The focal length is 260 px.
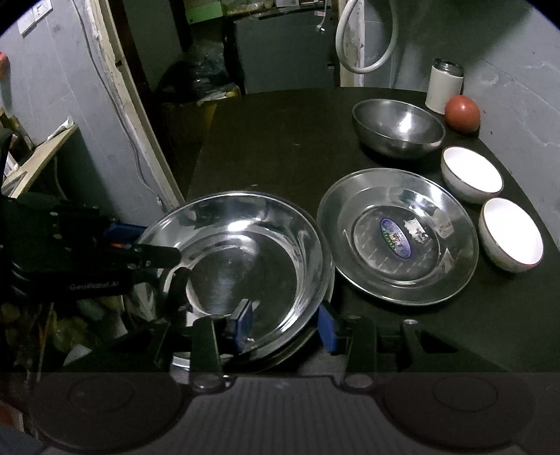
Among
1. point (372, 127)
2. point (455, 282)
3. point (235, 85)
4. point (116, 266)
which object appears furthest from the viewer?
point (235, 85)

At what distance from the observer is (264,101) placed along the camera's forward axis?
46.4 cm

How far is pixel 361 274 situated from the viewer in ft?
0.69

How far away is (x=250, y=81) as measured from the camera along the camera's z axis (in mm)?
997

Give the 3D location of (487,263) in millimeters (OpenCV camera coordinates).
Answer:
(214, 24, 214)

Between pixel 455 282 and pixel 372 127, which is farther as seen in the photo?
pixel 372 127

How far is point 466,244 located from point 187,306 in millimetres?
257

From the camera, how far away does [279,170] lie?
323 mm

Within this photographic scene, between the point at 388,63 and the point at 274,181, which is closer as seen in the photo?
the point at 274,181

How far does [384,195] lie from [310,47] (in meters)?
0.98

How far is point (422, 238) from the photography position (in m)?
0.24

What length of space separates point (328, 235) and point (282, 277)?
0.195 ft

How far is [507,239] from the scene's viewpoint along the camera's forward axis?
200mm

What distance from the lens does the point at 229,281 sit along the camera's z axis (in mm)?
207

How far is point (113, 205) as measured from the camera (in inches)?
39.13

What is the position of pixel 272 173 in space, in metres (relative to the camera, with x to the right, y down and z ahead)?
(-0.015, -0.085, 0.321)

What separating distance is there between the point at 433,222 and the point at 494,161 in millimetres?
236

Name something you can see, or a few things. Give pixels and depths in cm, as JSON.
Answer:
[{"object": "looped white hose", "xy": [341, 45], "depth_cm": 49.4}, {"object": "plate", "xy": [397, 234], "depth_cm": 24.6}, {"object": "steel dish", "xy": [242, 269], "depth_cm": 21.2}, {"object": "dark table", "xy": [280, 147], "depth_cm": 35.5}]
